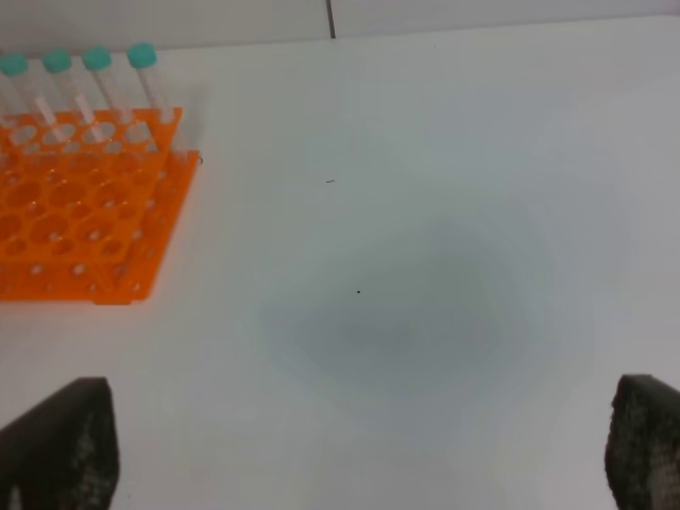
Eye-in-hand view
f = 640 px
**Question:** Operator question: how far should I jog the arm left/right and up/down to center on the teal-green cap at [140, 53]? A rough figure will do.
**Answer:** Left by 15 cm and up by 3 cm.

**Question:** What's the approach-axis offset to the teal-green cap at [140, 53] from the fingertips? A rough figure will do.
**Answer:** 42 cm.

